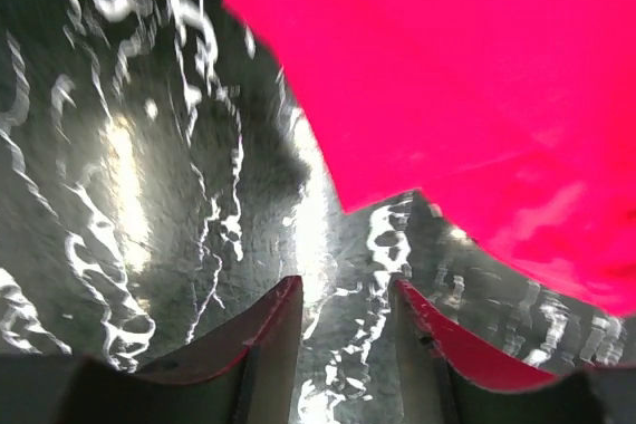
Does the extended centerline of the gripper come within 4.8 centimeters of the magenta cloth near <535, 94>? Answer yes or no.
no
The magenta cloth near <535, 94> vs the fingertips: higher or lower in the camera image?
higher
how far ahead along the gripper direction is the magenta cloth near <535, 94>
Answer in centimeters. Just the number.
13.0
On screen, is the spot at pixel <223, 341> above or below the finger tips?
below
